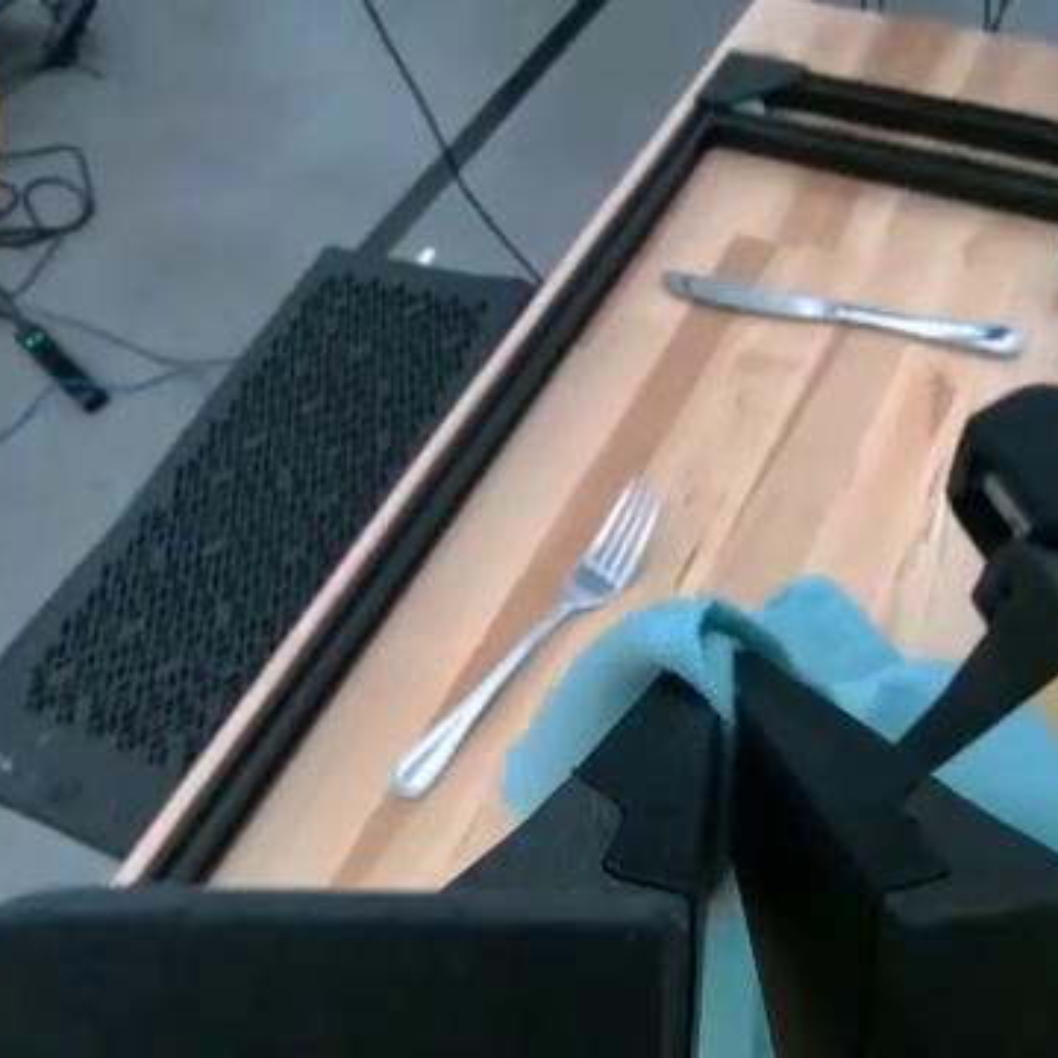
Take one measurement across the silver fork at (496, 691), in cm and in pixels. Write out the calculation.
Real span ~ 19.6 cm
Edge pixels: (409, 798), (657, 499)
Span in pixels = sqrt((657 - 409)**2 + (798 - 499)**2) = 388 px
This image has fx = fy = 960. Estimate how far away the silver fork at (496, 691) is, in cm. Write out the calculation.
Distance = focal length * real span / span in pixels = 960 * 19.6 / 388 = 48.5 cm
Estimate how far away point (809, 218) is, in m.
0.617
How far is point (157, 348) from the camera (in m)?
1.739
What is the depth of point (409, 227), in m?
1.837
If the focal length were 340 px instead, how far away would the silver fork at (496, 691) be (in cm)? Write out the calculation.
Distance = focal length * real span / span in pixels = 340 * 19.6 / 388 = 17.2 cm
